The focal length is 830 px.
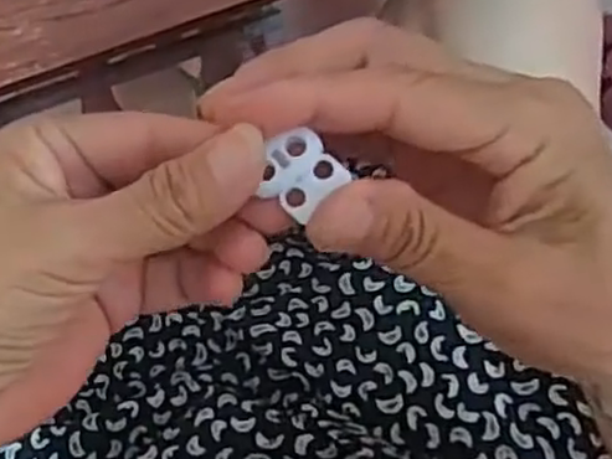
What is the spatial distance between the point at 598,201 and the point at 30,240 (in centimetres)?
14.6

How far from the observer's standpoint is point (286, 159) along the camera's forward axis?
22.7cm

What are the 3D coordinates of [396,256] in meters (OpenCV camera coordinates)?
(0.022, 0.007, 0.233)

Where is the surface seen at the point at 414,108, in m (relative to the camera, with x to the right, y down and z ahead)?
(0.026, -0.032, 0.226)

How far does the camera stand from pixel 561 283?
9.31 inches

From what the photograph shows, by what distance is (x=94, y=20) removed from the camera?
33.5cm

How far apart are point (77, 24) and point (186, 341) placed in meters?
0.228

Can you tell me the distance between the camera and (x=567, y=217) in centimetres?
23.6

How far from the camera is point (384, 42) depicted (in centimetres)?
24.5

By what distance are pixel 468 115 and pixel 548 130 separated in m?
0.019

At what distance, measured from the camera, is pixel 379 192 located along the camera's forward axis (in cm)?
22.6

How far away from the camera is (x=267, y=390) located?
48.8 cm

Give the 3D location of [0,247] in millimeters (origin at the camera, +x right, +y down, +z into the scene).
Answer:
(-77, 5, 198)

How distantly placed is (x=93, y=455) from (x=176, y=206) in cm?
25.6

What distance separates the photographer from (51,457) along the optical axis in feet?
1.344

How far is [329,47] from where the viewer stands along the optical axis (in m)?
0.239
